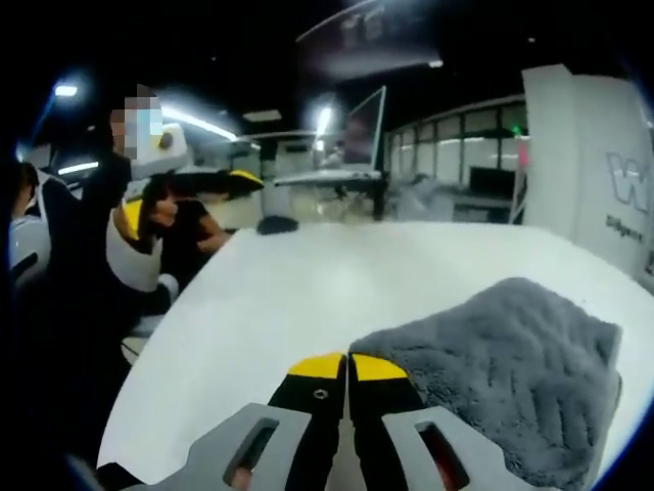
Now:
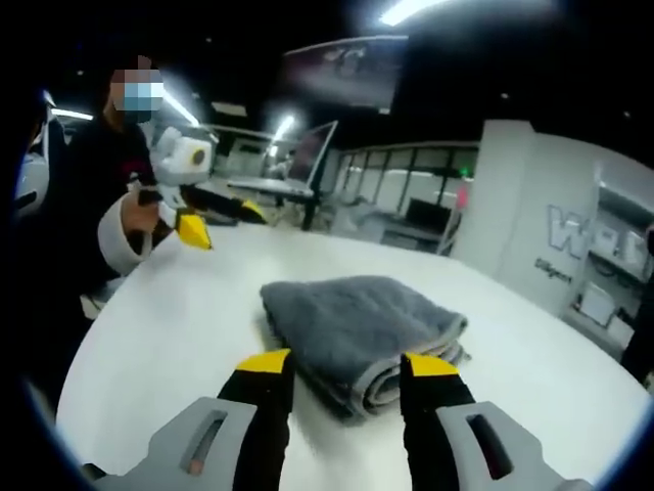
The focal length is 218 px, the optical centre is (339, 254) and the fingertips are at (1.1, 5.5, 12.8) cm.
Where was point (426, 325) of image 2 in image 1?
[585, 350]
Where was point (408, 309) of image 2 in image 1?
[562, 327]
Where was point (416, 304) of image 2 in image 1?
[568, 317]
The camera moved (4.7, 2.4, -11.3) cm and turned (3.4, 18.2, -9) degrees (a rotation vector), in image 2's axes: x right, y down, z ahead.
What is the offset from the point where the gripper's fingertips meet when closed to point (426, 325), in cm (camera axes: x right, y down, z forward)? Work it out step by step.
Same point in image 1: (585, 350)
Lens distortion: too large to triangulate
Depth ≈ 22.4 cm
Right of the camera ≈ 9.8 cm
Down from the camera ≈ 8.1 cm
From the fingertips = (right, down, depth) - fingertips = (9.8, 8.1, 22.4) - (1.1, 5.5, 12.8) = (8.7, 2.6, 9.6) cm
If I closed now, would that point be between the fingertips? no
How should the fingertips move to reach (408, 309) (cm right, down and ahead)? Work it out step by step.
Same point in image 1: (562, 327)
Lens distortion: too large to triangulate
Depth ≈ 25.8 cm
Right of the camera ≈ 8.6 cm
Down from the camera ≈ 6.9 cm
From the fingertips = (right, down, depth) - fingertips = (8.6, 6.9, 25.8) - (1.1, 5.5, 12.8) = (7.5, 1.4, 13.0) cm
If I closed now, would that point be between the fingertips? no
